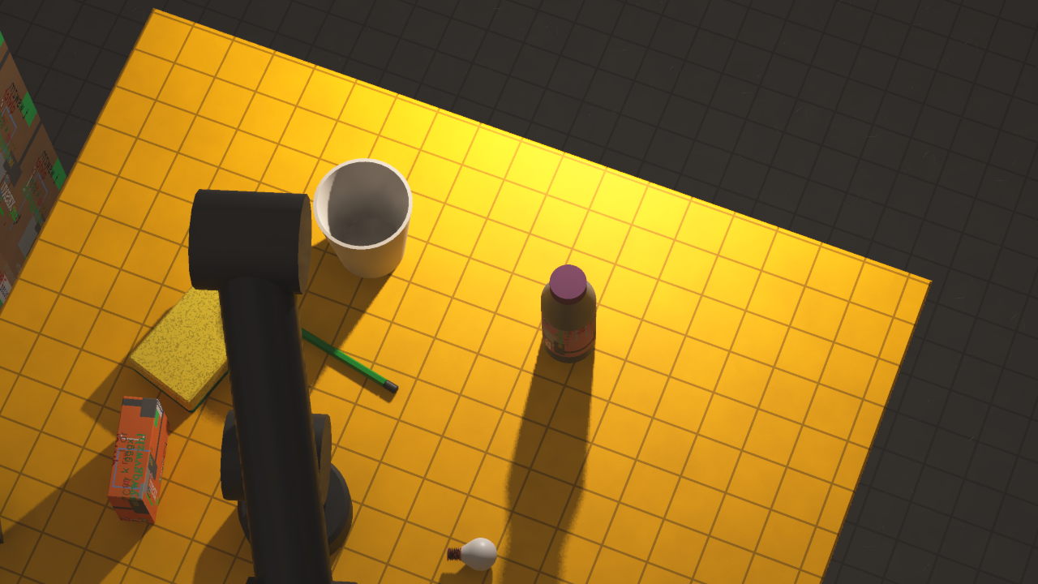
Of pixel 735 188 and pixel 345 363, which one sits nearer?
pixel 345 363

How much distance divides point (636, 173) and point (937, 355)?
1.329 ft

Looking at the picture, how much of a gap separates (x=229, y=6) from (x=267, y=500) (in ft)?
4.522

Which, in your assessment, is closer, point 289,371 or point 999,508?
point 289,371

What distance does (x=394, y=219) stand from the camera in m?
2.192

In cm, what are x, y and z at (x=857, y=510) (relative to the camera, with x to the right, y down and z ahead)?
(37.2, 24.0, 280.1)

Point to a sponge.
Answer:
(186,350)

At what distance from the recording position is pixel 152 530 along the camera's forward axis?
2.112m

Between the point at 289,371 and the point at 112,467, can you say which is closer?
the point at 289,371

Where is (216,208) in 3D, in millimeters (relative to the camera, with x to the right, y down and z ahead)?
(-209, -58, 1762)

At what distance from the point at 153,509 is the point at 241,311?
0.389 m

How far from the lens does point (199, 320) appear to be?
214.9cm

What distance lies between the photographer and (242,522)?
2.078 metres

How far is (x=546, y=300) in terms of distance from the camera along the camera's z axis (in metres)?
2.072

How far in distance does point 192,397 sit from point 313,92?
310 millimetres

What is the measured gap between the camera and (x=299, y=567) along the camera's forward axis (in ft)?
5.836

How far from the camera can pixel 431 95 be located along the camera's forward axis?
3.004 meters

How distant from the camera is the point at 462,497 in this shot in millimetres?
2116

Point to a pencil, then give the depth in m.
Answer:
[349,361], 2.156 m
